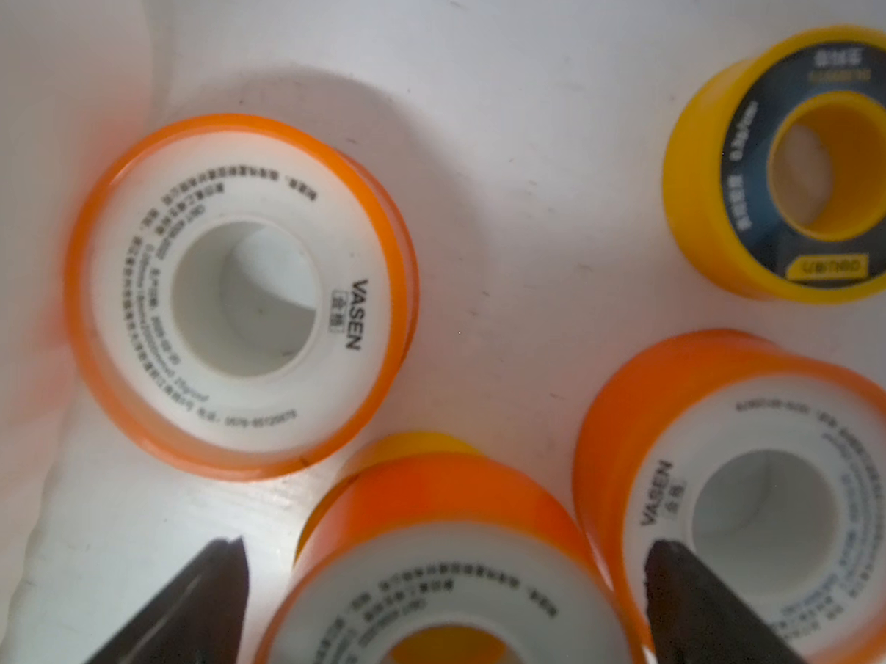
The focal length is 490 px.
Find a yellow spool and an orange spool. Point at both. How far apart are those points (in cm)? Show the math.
Yellow spool: pixel (844, 93), depth ≈ 10.4 cm
Orange spool: pixel (810, 497), depth ≈ 11.3 cm
Offset across the image ≈ 8.3 cm
Depth offset = 11.3 − 10.4 = 0.9 cm
Distance = √(offset across the image² + depth offset²) = √(8.3² + 0.9²) = 8.3 cm
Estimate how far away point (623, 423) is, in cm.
11.1
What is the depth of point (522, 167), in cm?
12.2
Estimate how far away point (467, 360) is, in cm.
12.6
